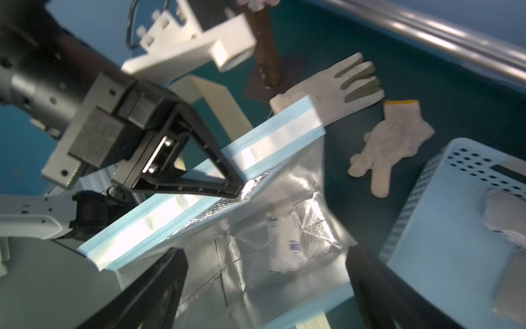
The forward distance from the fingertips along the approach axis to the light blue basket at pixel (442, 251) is 14.9 cm.
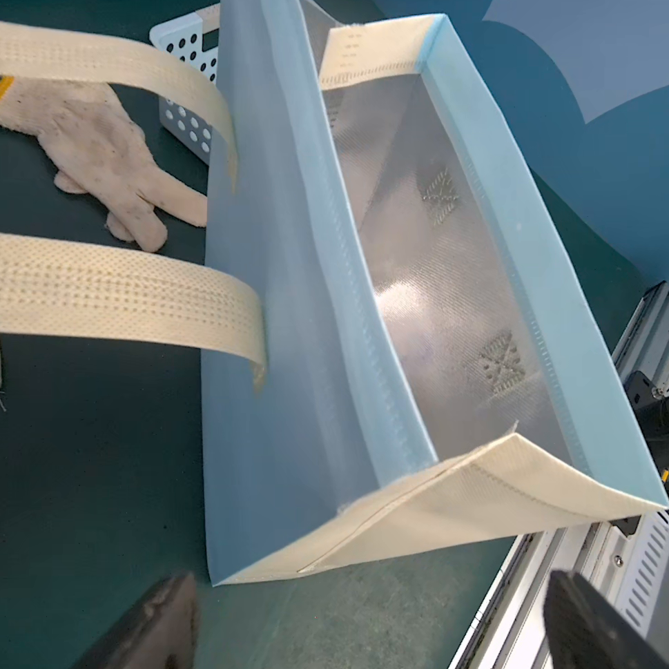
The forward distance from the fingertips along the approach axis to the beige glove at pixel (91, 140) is 35.6 cm.
